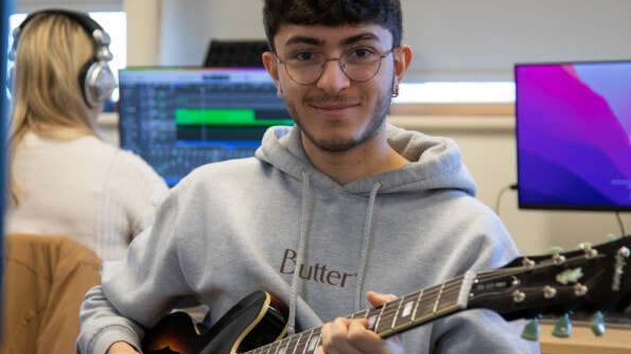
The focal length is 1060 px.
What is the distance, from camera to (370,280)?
1352 millimetres

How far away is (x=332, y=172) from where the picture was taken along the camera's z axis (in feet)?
4.77

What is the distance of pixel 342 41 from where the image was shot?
1.37m

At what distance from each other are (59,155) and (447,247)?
1.04m

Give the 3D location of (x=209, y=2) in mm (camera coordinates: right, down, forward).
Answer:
(-323, -531, 3208)

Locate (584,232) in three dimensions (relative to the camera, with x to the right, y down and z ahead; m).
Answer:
(0.67, 0.14, 2.63)

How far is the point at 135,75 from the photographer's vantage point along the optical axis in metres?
2.76

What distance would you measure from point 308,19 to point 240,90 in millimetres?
1303

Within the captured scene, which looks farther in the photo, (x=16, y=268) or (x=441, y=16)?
(x=441, y=16)

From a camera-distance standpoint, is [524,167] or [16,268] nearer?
[16,268]

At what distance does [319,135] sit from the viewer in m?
1.40

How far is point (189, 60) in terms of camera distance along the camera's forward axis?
3.25m

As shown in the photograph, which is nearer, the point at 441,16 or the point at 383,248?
the point at 383,248

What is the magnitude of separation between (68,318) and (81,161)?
22.1 inches

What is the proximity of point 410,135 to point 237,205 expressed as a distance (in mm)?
269

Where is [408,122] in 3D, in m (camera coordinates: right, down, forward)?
(0.25, -0.15, 2.82)

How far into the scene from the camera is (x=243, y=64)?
2.79 meters

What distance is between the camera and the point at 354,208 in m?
1.41

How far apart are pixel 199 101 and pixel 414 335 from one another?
1.52m

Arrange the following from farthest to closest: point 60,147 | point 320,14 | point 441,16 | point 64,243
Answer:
point 441,16, point 60,147, point 64,243, point 320,14

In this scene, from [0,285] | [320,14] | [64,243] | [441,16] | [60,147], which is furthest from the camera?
[441,16]

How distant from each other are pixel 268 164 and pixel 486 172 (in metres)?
1.35

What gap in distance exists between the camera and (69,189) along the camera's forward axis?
81.4 inches
